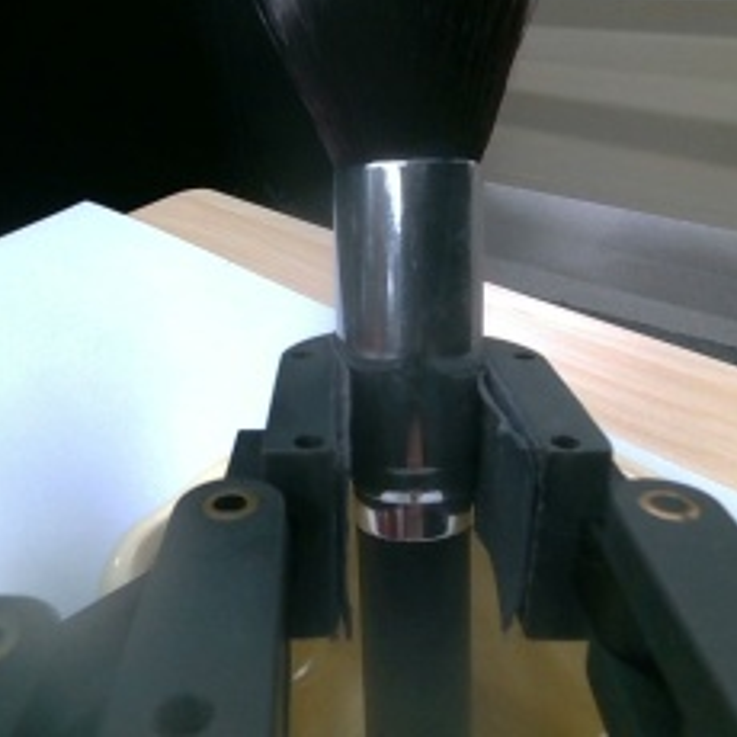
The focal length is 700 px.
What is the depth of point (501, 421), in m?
0.086
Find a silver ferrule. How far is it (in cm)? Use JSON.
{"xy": [405, 216], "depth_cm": 8.9}
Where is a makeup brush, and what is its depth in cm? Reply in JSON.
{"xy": [395, 36], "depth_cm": 8.1}
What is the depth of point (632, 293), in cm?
148.4
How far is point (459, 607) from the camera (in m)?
0.098
